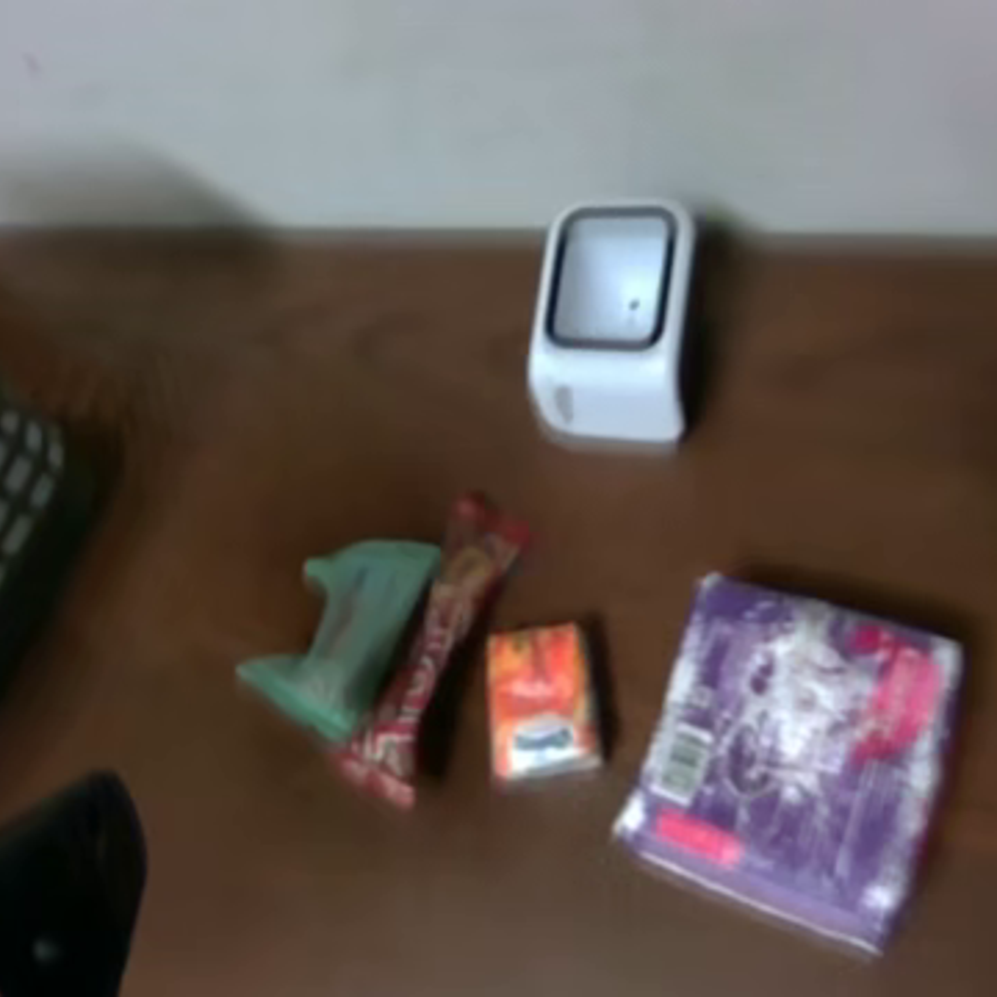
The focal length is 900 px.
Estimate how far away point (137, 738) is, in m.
0.550
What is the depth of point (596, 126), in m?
0.533
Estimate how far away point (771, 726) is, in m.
0.380
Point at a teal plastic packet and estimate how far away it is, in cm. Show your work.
Position in the image: (325, 682)
Endpoints: (289, 712), (391, 541)
Apparent size = √((391 − 289)² + (712 − 541)²) = 199 px
True size ≈ 10.9 cm
Depth = focal length × true size / apparent size = 900 × 10.9 / 199 = 49.3 cm
